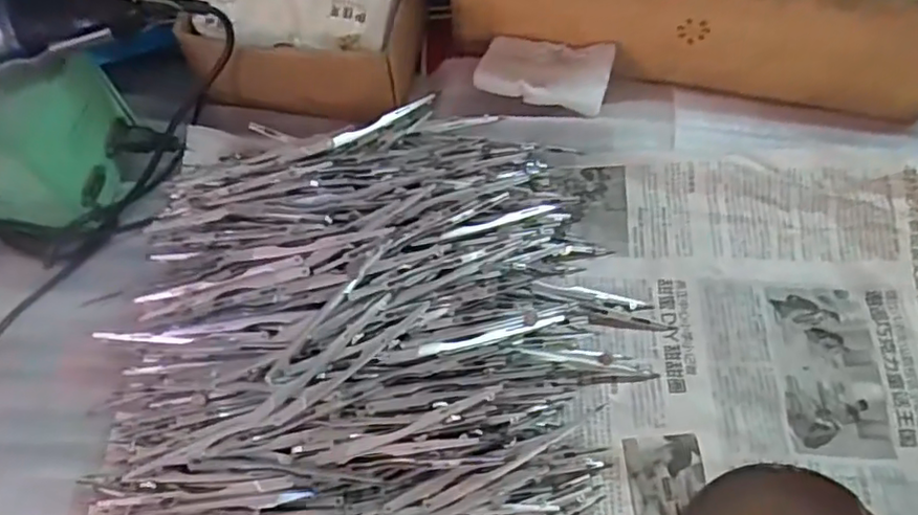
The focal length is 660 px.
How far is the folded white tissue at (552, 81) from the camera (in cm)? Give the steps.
Opposite edges: (481, 57), (608, 83)
True span ≈ 9.2 cm
Span in the image = √((608 - 481)² + (83 - 57)²) = 130 px
Distance = focal length × true span / span in the image = 660 × 9.2 / 130 = 46.7 cm
